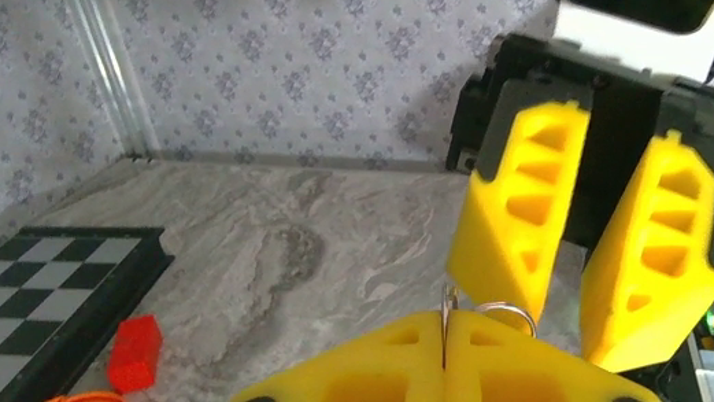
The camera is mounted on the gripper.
* **depth of the chessboard:** 0.524 metres
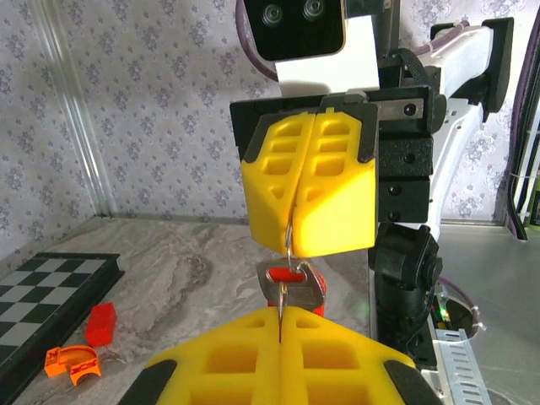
* **depth of the red block:** 0.472 metres
